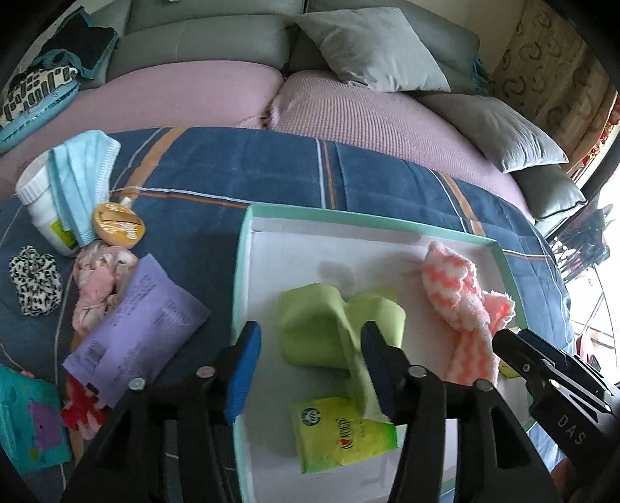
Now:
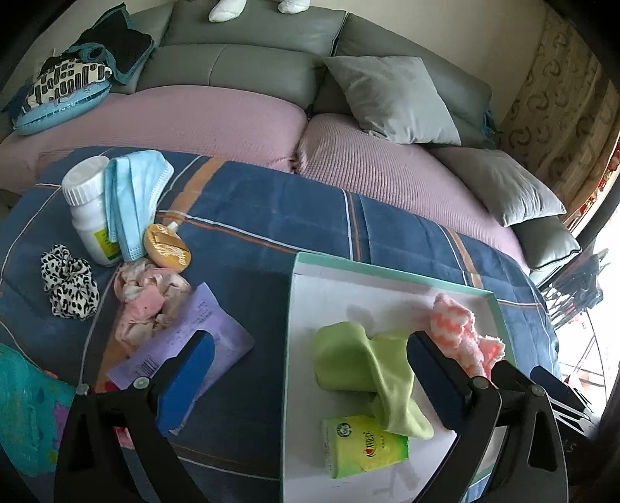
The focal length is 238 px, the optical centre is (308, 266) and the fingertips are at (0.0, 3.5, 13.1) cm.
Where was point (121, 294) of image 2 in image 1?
[78, 281]
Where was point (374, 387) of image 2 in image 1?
[345, 363]
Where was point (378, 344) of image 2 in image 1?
[354, 308]
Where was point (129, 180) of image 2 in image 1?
[68, 166]
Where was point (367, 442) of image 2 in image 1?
[341, 430]
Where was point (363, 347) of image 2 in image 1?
[333, 313]
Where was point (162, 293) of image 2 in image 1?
[112, 272]
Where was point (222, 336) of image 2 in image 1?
[168, 310]
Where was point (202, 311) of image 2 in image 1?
[144, 285]
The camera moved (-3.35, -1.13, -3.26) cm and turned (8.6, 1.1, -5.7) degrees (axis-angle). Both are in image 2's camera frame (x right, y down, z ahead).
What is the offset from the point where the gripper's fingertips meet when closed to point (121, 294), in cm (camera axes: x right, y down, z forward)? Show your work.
Match in image 1: (78, 281)
Lens distortion: too large to triangulate
Depth ≈ 15.3 cm
Right of the camera ≈ -15.7 cm
Down from the camera ≈ 2.4 cm
Offset = (right, down, depth) − fingertips = (-15.7, 2.4, 15.3) − (0.0, 3.5, 13.1) = (-15.7, -1.1, 2.2) cm
Would closing now pinch that exact spot? no
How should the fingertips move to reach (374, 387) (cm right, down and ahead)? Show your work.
Match in image 1: (345, 363)
Lens distortion: too large to triangulate
Depth ≈ 14.6 cm
Right of the camera ≈ 4.5 cm
Down from the camera ≈ 8.4 cm
Offset = (right, down, depth) − fingertips = (4.5, 8.4, 14.6) − (0.0, 3.5, 13.1) = (4.5, 4.9, 1.5) cm
Would closing now pinch that exact spot? no
